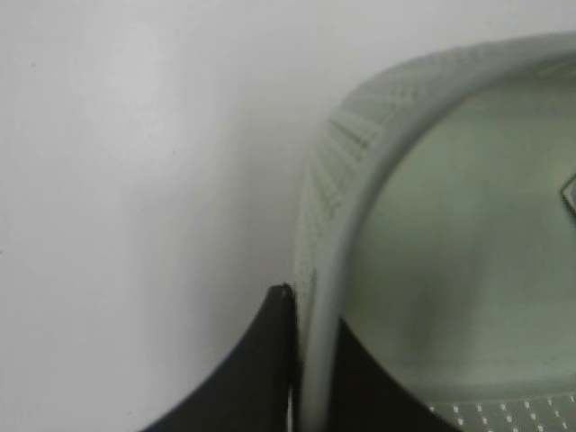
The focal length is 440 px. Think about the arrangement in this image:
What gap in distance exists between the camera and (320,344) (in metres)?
0.088

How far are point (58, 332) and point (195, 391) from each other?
0.196 meters

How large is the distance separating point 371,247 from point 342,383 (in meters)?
0.119

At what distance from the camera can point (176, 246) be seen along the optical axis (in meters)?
0.230

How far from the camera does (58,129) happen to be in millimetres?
211

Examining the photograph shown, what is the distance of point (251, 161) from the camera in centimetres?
22.5

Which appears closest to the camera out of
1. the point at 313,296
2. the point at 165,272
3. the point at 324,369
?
the point at 324,369

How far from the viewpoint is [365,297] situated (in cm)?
19.1

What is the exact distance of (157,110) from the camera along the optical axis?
21.5cm

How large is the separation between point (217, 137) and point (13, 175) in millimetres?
98

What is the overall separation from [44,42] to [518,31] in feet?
0.755

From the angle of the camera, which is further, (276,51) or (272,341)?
(276,51)

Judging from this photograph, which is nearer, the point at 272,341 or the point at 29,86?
the point at 272,341

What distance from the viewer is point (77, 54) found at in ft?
0.673

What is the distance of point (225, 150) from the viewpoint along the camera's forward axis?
22.3 centimetres

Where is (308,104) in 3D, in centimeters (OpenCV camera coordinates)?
(0.9, -5.0, 22.2)

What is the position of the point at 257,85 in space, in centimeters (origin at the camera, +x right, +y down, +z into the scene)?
(-1.6, -5.8, 21.8)
